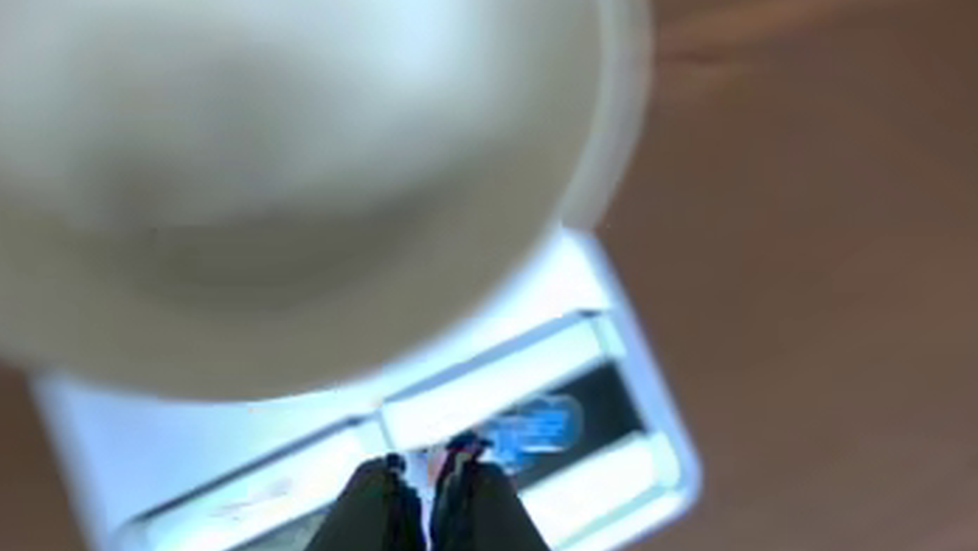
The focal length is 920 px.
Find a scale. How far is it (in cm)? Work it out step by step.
Position in the image: (206, 484)
Opposite edges: (87, 544), (652, 365)
Size in pixels = √((652 - 87)² + (544 - 365)²) = 593 px
True size ≈ 16.0 cm
Distance from the camera = focal length · true size / size in pixels = 920 · 16.0 / 593 = 24.8 cm
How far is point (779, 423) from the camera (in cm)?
28.4
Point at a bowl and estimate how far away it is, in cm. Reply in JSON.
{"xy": [217, 21], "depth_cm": 25.6}
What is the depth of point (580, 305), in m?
0.265
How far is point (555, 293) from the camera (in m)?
0.265
